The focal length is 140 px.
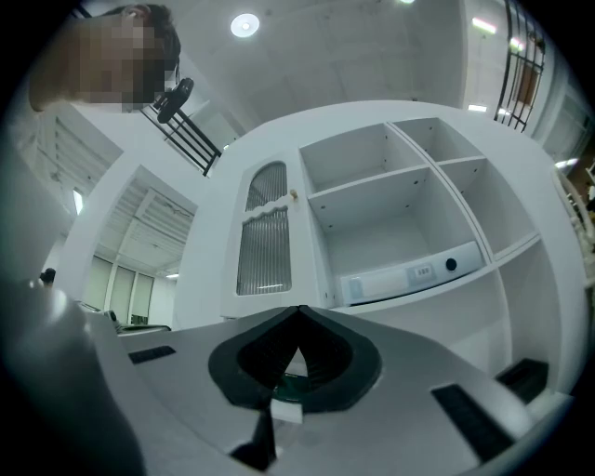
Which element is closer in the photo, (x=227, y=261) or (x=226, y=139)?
(x=227, y=261)

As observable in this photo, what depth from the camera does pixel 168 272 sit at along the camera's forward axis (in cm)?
370.1

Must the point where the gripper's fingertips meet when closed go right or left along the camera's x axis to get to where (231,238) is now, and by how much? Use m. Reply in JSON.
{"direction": "left", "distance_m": 0.222}

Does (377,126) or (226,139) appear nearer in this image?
(377,126)

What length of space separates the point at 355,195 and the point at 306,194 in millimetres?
154

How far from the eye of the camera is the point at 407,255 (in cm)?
43.9

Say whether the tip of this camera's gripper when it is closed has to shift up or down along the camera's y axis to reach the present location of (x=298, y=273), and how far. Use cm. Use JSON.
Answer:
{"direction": "down", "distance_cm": 3.1}

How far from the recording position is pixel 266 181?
53.0 cm

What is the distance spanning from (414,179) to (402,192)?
2.39 inches

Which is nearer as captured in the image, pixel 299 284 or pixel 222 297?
pixel 299 284

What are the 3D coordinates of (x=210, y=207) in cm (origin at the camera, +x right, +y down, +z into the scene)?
(-85.6, -28.6, 123.4)

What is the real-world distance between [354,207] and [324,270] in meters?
0.236

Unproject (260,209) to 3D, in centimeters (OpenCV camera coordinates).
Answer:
(-12.5, -9.2, 45.9)

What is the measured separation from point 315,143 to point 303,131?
2.835 ft

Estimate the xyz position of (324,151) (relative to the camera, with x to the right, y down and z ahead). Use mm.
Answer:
(122, -393, 579)

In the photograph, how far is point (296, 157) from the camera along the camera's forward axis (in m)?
0.517

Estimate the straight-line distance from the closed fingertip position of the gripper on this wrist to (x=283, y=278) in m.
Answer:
0.232

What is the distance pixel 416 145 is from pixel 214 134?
4.915m

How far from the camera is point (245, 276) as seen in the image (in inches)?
14.88

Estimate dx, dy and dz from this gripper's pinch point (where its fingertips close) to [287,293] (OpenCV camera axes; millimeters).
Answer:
(-16, 74, 198)

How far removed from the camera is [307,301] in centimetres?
28.1

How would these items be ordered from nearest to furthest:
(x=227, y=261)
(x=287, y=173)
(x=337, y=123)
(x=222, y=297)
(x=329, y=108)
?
(x=222, y=297), (x=227, y=261), (x=287, y=173), (x=337, y=123), (x=329, y=108)

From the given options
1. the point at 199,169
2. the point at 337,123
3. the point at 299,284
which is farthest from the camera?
the point at 199,169

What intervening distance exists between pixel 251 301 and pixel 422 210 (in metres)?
0.624

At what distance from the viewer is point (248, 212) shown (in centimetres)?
47.9

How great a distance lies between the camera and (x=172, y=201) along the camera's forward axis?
125.1 cm

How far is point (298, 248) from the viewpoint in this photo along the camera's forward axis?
0.343 meters
